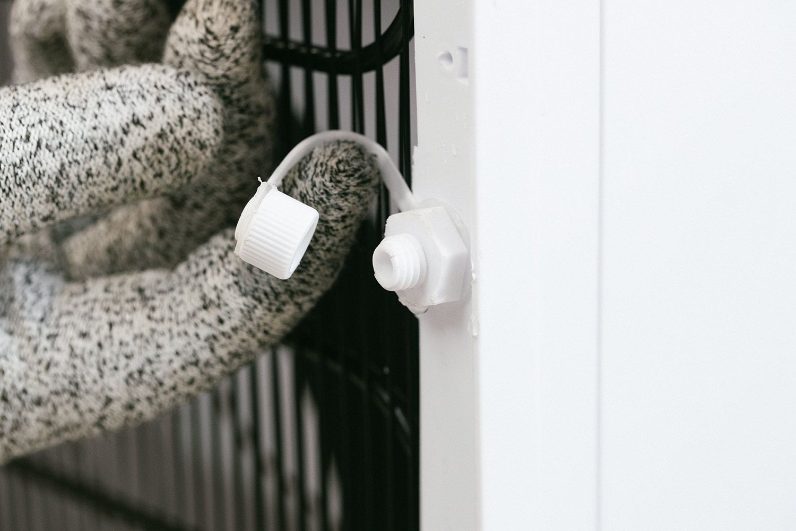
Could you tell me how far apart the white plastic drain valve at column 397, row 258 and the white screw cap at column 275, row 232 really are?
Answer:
0.036 m
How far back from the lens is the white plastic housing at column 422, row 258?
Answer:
0.327 m
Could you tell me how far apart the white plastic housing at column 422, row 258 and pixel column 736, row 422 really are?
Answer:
0.113 m
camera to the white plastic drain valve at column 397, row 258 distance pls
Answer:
0.325 m
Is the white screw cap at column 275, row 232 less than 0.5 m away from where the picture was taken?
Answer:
yes
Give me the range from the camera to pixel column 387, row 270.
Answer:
0.333 m
